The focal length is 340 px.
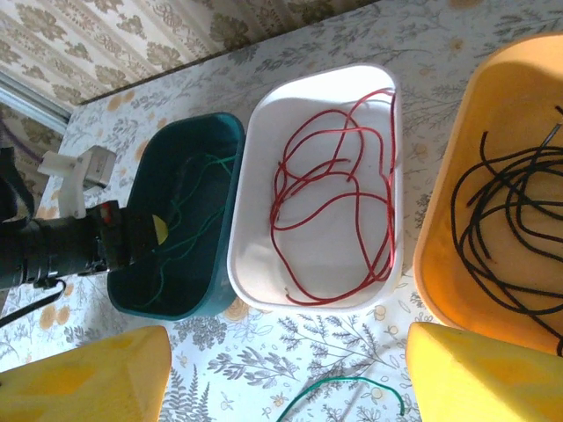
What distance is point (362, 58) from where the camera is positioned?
425 millimetres

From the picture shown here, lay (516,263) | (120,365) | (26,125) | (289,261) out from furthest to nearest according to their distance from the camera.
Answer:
(26,125) → (289,261) → (516,263) → (120,365)

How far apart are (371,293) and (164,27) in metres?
0.508

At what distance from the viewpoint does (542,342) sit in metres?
0.249

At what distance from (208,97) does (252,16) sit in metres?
0.135

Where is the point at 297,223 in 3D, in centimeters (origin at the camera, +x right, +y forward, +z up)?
(1.4, 35.3, -1.3)

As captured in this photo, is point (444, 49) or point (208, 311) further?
point (444, 49)

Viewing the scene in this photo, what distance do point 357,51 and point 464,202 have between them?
24.2 cm

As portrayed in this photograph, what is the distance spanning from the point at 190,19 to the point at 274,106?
10.04 inches

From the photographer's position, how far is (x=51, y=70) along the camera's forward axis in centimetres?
66.0

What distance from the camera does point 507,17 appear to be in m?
0.356

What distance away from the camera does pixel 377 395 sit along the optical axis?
0.292 meters

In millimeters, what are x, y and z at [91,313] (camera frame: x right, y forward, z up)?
(-280, 494, -149)

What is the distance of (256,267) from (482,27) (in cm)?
35.2

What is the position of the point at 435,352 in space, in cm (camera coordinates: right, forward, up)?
(3.4, 7.7, -3.2)

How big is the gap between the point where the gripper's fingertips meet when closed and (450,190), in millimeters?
239

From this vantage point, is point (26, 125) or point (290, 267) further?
point (26, 125)

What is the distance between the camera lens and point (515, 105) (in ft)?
1.026

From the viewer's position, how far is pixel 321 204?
0.377 meters

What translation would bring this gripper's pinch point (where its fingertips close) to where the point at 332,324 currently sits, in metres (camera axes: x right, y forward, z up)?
(0.046, 0.237, -0.074)

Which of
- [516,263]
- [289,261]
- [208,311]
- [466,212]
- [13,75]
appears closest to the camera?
[516,263]

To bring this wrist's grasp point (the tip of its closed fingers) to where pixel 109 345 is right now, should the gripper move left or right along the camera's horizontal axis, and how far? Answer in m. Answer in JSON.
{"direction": "left", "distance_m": 0.042}

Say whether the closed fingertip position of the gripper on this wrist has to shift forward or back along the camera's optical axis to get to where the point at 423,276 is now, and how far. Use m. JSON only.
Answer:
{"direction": "forward", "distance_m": 0.155}

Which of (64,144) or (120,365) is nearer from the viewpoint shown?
(120,365)

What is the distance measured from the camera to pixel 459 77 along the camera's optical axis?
1.172 ft

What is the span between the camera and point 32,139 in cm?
74.3

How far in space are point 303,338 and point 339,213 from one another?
13.3 centimetres
